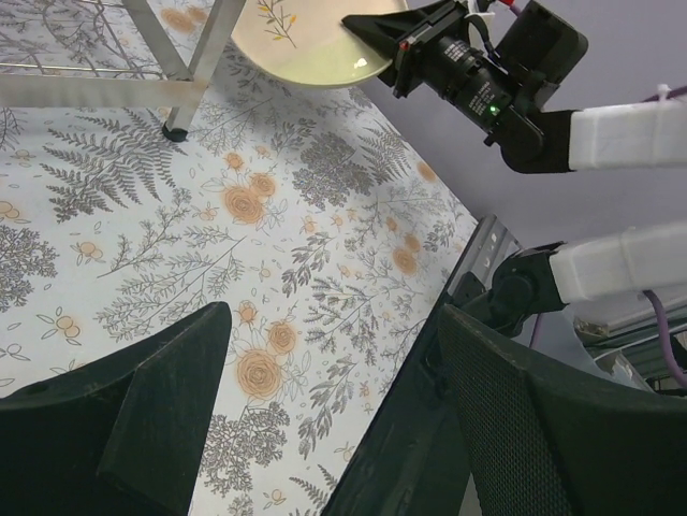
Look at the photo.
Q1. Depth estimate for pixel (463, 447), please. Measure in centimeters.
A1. About 43.8 centimeters

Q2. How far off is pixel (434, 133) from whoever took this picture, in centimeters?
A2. About 71.0 centimeters

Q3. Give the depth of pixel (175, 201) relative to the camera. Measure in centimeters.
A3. About 38.0 centimeters

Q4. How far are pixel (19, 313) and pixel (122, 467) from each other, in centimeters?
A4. About 25.3 centimeters

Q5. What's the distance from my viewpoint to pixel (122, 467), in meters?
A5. About 0.077 meters

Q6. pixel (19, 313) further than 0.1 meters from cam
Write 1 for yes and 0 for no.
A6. 1

